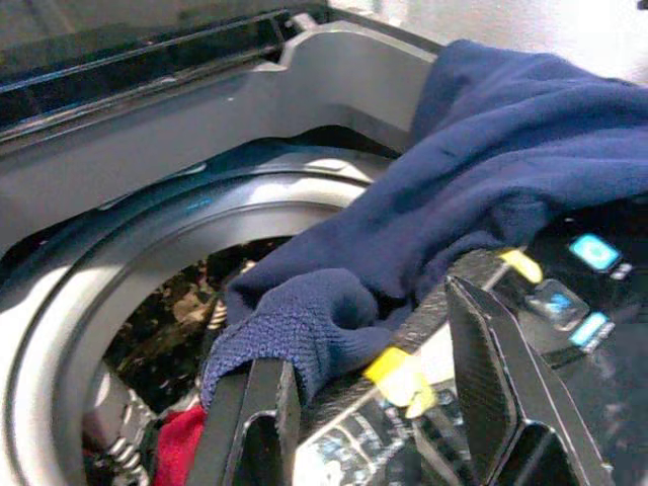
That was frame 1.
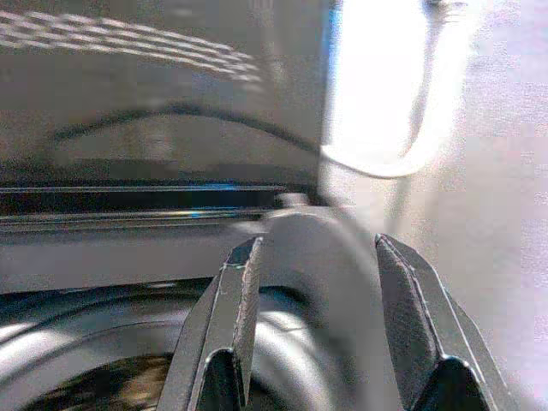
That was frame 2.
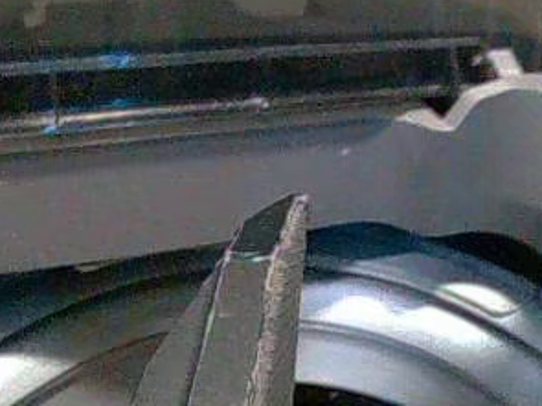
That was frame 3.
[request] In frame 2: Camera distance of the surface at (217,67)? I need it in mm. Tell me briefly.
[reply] It's about 298 mm away.
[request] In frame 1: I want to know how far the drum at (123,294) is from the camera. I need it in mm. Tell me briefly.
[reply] I'd say 407 mm.
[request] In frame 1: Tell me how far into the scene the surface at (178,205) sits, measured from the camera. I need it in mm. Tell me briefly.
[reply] It's 422 mm away.
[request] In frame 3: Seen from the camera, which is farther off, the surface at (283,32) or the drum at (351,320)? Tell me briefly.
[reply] The drum at (351,320) is farther.
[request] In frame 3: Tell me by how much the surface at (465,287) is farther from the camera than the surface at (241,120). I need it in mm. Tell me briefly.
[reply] Looks like 80 mm.
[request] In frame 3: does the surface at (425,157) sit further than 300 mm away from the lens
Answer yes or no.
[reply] yes
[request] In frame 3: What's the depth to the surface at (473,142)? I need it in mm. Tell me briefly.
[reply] Roughly 361 mm from the viewpoint.
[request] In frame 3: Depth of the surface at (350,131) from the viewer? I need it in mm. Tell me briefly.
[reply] Its depth is about 359 mm.
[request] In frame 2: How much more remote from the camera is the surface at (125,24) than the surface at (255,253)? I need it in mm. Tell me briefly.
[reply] Roughly 162 mm farther from the camera.
